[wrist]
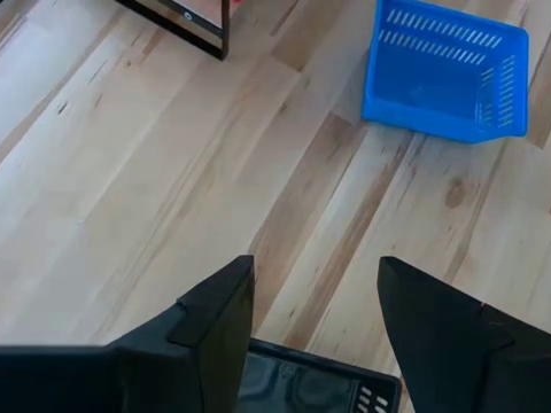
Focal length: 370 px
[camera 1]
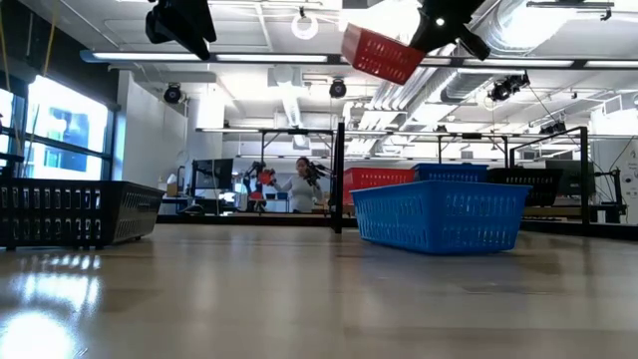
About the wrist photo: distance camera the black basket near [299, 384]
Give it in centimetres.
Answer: 31.1
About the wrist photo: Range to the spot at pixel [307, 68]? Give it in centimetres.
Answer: 38.0
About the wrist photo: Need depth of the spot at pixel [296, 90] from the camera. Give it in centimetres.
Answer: 37.4
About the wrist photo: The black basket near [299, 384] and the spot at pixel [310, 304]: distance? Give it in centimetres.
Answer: 6.8
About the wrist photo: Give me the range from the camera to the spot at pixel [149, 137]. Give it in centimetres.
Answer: 34.9
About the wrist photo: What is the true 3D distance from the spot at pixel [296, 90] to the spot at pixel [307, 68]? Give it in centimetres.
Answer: 2.7
